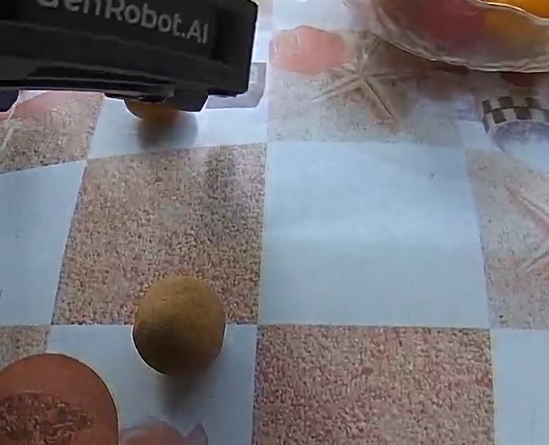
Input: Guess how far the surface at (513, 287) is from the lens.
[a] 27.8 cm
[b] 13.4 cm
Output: b
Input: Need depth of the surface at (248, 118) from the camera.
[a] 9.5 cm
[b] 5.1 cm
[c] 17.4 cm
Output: c
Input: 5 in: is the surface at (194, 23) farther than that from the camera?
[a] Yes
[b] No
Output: b
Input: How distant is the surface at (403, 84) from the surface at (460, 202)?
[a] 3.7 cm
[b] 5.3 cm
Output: b
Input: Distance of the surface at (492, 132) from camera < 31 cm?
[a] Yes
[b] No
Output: a
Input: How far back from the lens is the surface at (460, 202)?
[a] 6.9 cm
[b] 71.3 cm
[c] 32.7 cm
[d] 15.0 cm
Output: d
